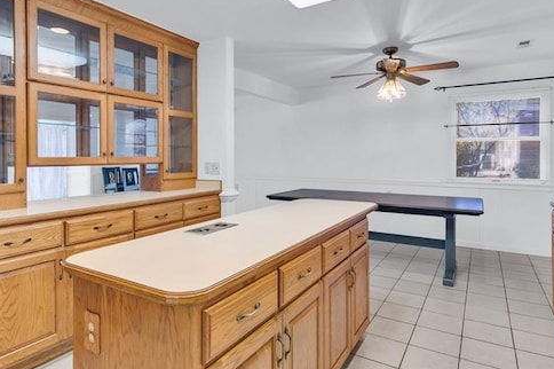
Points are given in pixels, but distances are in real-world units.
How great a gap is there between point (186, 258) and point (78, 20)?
7.31 ft

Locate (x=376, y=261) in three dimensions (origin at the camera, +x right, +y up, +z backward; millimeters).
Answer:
(1187, -918, -4271)

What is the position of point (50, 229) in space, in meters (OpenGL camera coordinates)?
(-1.39, -0.27, -2.15)

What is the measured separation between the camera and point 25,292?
205 cm

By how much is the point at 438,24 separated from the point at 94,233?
3189mm

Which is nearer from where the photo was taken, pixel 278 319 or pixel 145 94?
pixel 278 319

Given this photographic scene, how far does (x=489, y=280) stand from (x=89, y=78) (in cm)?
415

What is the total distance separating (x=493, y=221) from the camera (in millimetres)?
4613

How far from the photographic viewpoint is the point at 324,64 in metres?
4.29

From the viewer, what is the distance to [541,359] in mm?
2283

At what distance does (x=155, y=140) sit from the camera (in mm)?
3217

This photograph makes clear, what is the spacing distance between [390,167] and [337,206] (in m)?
3.12

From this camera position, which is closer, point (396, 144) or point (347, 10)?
point (347, 10)

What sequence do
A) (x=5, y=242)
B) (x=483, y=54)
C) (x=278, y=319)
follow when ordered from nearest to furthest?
(x=278, y=319) < (x=5, y=242) < (x=483, y=54)

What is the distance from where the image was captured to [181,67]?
3454 mm

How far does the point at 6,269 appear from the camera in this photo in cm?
196

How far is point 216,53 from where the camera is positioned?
3386 mm

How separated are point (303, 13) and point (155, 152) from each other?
5.86 feet

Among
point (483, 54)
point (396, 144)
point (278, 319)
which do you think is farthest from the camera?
point (396, 144)

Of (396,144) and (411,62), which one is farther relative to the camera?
(396,144)

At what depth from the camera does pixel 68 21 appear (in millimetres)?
2456

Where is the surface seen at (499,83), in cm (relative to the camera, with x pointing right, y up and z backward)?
(282, 129, -438)

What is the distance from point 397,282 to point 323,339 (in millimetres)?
2132
